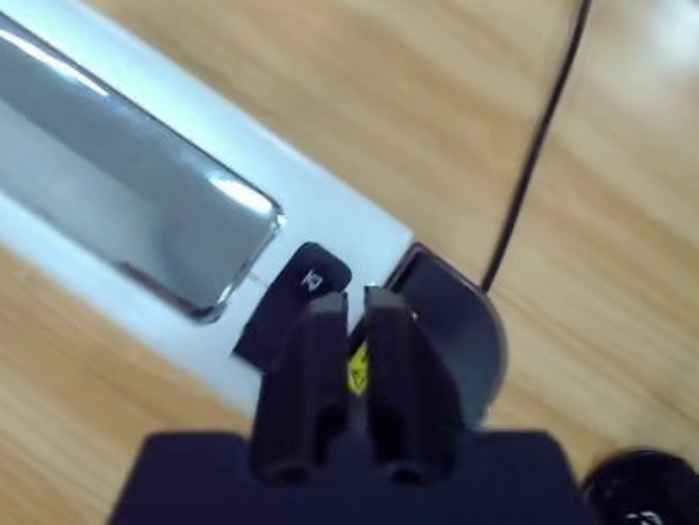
The scene depth at pixel 79,346 is 37.4 cm.
The distance between the lens and pixel 344,16 is 39.1 cm.
Of pixel 259,99 and pixel 2,125, nearest the camera position is pixel 2,125.
Along the camera's viewing axis, pixel 99,477 is 36.5 cm out.
Measured in 3D, the distance from pixel 102,504 to pixel 2,125 is 32.2 cm.
The range from the camera to pixel 102,504 is 36.3 cm.
Along the camera's viewing axis, pixel 590,102 is 38.7 cm out.
